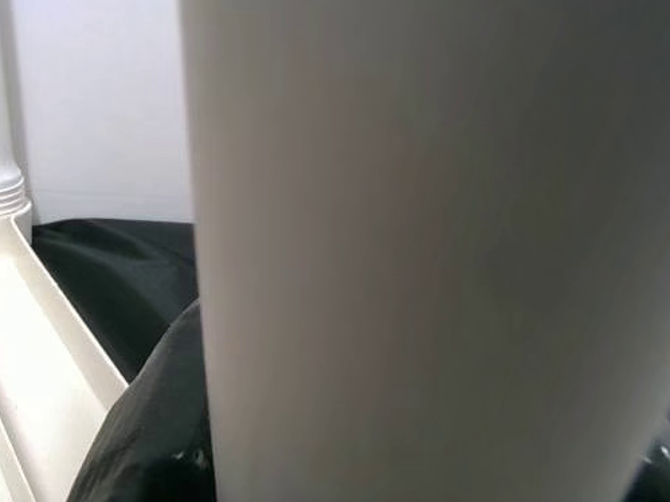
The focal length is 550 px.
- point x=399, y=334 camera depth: 53 millimeters
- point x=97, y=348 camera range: 336 millimeters
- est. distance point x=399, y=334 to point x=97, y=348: 328 millimeters
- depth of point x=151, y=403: 59 millimeters
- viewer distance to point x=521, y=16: 41 millimeters
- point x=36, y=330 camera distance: 374 millimeters
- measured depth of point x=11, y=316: 384 millimeters
